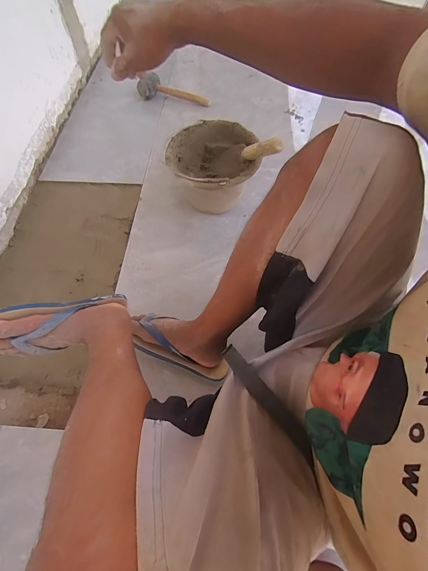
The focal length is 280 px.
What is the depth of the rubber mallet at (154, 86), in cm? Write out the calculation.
Endpoints: (137, 91), (208, 99)
Real size ≈ 28.6 cm
Apparent size = sqrt((208 - 137)^2 + (99 - 91)^2) = 71 px
Depth = focal length * real size / apparent size = 280 * 28.6 / 71 = 112.8 cm
